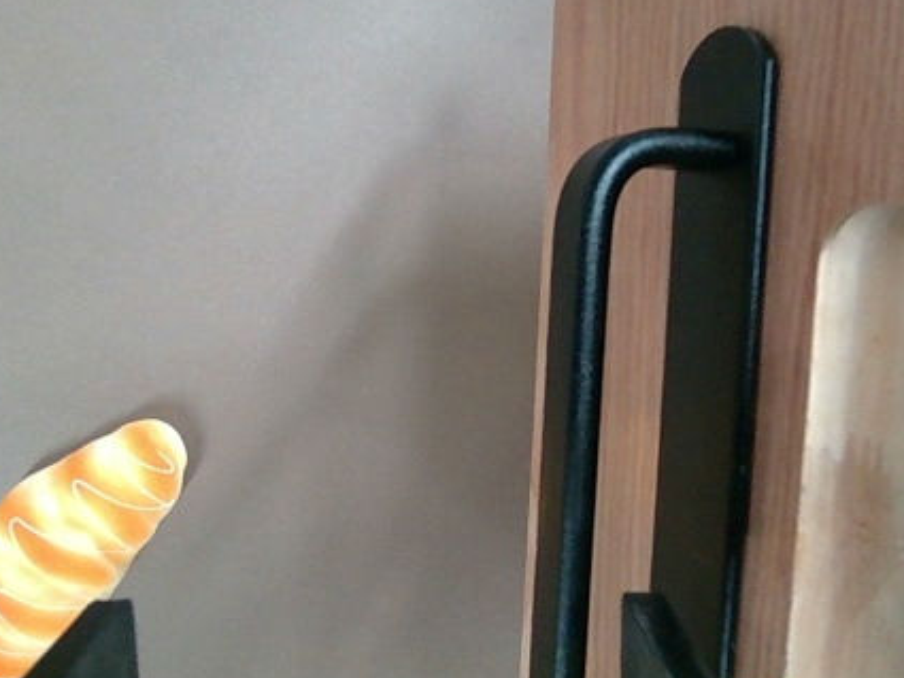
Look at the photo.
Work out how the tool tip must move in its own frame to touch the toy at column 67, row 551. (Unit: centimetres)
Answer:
14.6 centimetres left, then 8.5 centimetres down, then 18.2 centimetres forward
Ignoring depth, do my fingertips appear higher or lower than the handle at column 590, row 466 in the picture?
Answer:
lower
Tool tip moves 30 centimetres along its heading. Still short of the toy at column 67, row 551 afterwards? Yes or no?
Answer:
no
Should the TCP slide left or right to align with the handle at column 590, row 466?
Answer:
right
